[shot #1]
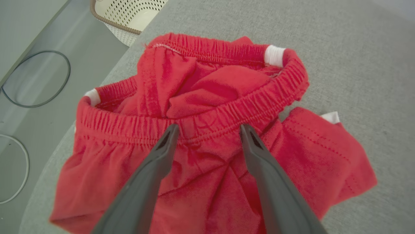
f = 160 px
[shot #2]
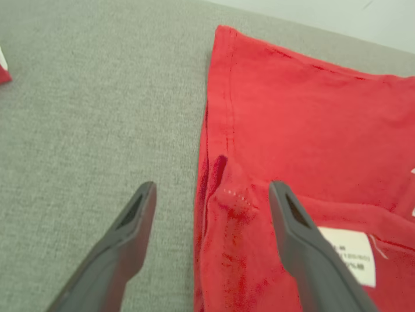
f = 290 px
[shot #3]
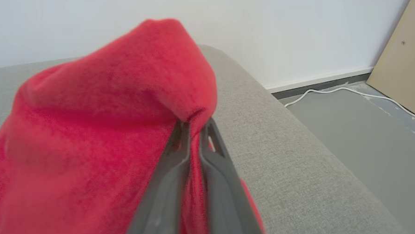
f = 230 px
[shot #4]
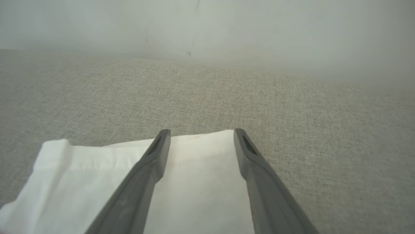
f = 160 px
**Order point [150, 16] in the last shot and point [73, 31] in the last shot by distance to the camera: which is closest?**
Point [150, 16] in the last shot

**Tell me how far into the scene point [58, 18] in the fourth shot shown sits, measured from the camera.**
About 28.7 cm

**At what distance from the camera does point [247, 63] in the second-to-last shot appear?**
About 72.8 cm

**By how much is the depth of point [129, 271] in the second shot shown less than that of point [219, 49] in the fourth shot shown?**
20.0 cm

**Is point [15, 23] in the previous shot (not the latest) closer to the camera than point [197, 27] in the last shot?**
No

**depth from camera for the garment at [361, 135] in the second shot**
About 20.5 cm

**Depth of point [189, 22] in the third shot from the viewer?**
About 55.8 cm

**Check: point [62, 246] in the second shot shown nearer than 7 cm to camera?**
No

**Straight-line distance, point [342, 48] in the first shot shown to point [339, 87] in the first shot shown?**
About 4.5 cm

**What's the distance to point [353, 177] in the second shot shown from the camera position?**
About 18.0 cm

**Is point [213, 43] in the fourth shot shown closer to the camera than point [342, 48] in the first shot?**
No

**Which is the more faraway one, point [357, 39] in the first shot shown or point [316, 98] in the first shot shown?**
Point [357, 39] in the first shot shown

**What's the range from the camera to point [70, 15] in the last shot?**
About 27.8 cm

